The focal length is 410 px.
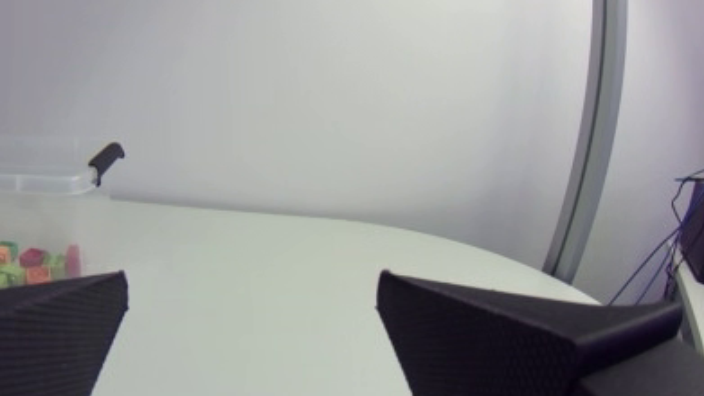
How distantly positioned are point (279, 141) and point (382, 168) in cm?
21.0

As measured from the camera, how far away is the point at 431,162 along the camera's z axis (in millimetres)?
831

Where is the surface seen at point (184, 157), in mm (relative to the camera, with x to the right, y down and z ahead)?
(-318, -77, 735)

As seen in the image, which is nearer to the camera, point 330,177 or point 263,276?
point 263,276

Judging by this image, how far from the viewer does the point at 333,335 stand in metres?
0.460

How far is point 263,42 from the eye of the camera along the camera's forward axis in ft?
2.269

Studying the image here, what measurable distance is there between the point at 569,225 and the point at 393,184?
0.365m

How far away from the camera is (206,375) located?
13.95 inches

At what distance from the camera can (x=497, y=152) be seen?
0.853m

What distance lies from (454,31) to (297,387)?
68.5cm

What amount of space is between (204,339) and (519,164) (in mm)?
747

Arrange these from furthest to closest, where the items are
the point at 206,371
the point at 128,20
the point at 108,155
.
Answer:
the point at 128,20, the point at 108,155, the point at 206,371

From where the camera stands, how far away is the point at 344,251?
2.228 ft

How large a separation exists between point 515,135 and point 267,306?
0.647m

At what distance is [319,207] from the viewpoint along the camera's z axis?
0.819 metres

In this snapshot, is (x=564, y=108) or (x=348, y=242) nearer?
(x=348, y=242)

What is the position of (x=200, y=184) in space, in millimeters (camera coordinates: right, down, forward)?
(-293, -25, 759)

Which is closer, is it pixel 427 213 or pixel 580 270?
pixel 427 213

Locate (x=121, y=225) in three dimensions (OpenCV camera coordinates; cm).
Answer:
(-38.6, 5.2, 61.3)

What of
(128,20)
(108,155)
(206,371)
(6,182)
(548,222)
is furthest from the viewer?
(548,222)

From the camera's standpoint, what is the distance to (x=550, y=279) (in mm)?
671

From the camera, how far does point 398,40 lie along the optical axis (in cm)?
73.6

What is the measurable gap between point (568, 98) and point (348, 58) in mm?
531
